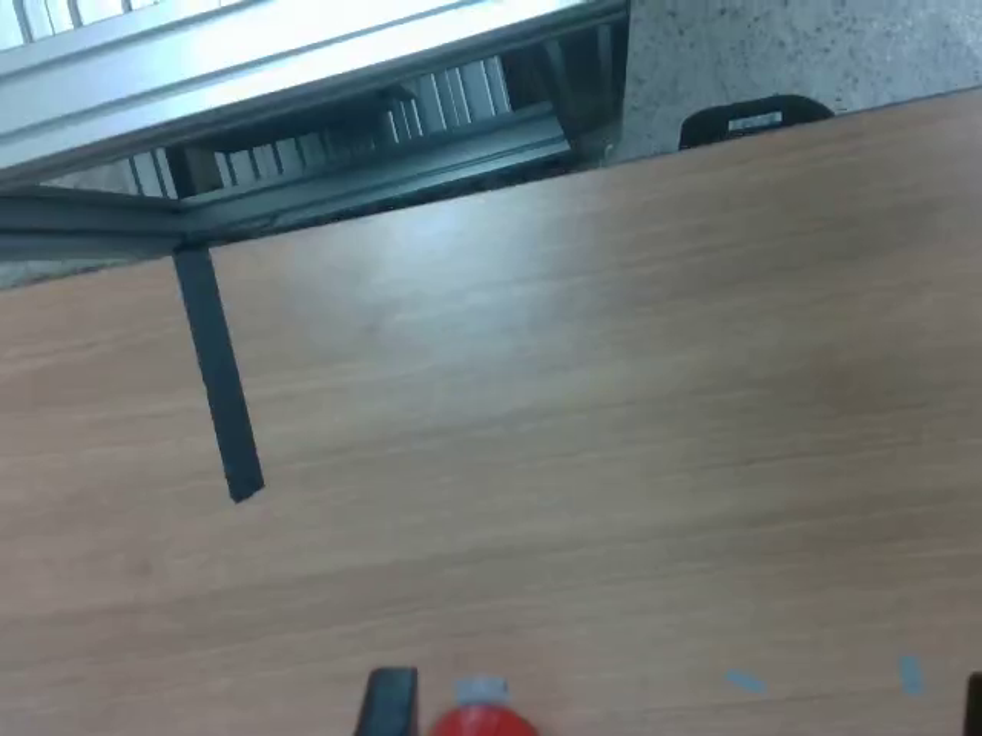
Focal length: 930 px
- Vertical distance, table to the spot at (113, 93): 4.1 cm
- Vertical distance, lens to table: 54.8 cm
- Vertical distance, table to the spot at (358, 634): 0.0 cm
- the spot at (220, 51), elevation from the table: 4.1 cm
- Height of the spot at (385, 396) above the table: 0.0 cm
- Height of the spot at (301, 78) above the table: 3.9 cm
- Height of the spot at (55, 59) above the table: 4.1 cm
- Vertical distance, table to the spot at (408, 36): 3.8 cm
